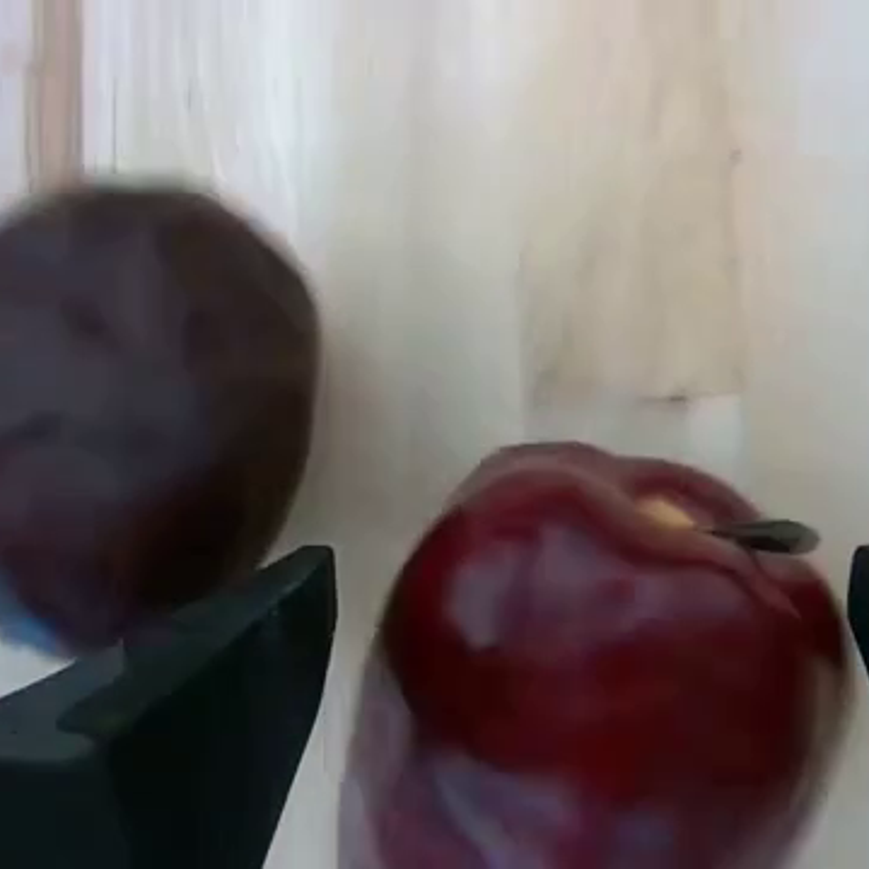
1. how far the maroon apple @ (597, 650) from gripper fingers
In centimetres, please. No need to be exact. Tell me briefly.
approx 2 centimeters
